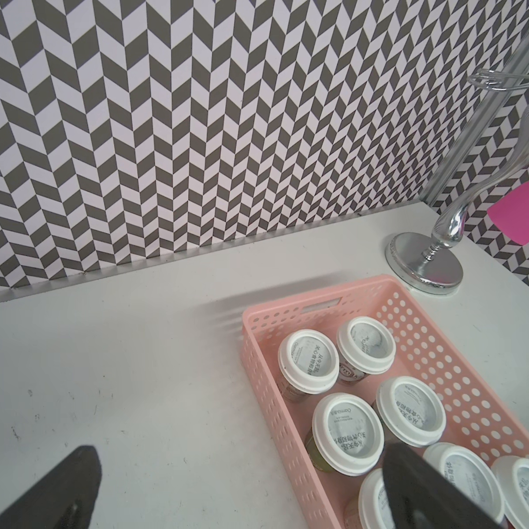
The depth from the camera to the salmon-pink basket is 14.1 inches.
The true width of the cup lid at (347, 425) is 2.9 inches.
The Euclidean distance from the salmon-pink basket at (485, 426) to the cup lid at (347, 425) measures 7.7 inches.
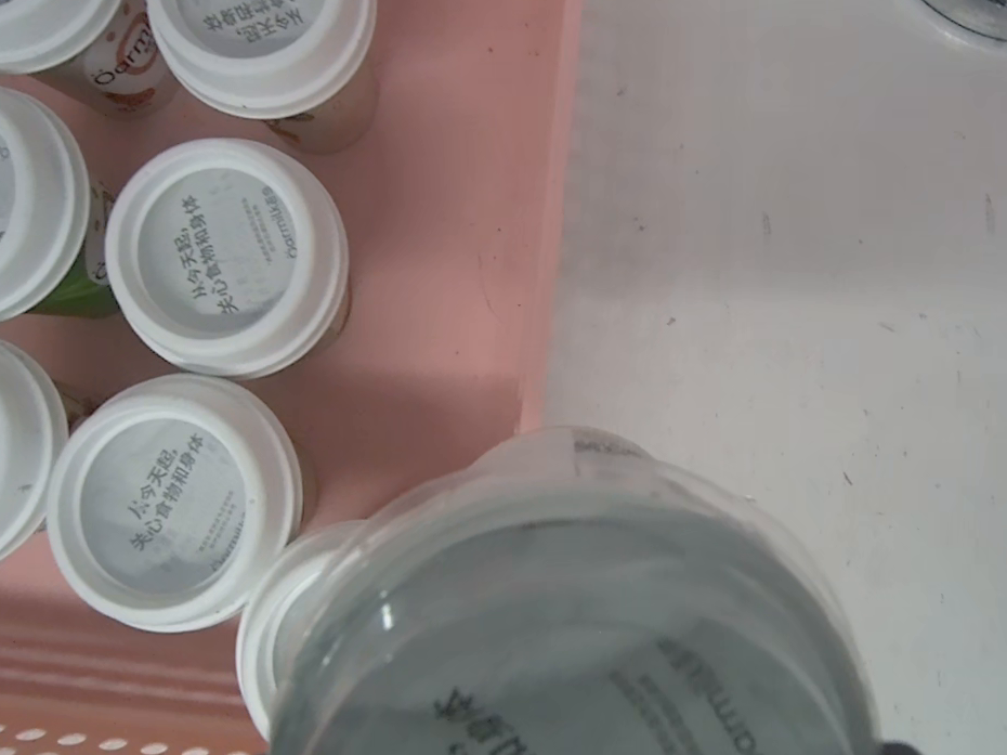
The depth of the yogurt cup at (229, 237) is 9.3 inches.
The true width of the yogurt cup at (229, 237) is 2.9 inches.
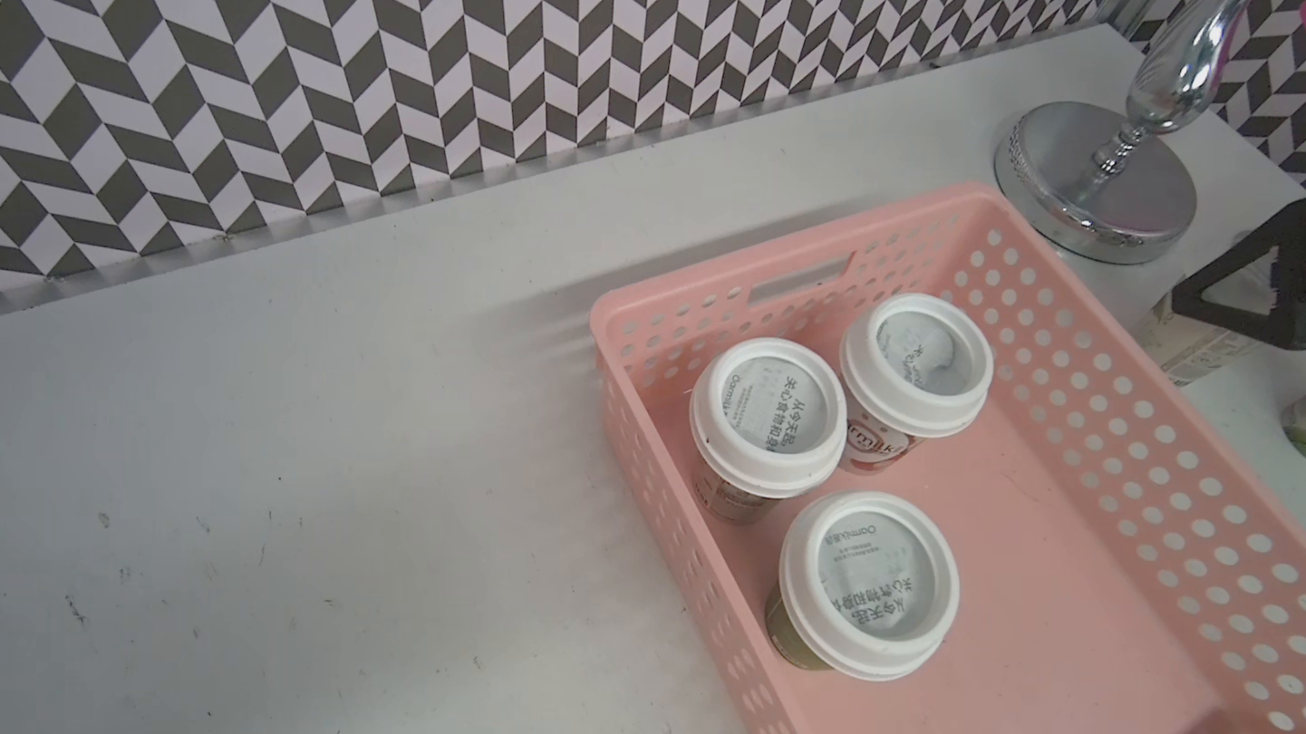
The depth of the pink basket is 12.5 inches.
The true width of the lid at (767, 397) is 2.7 inches.
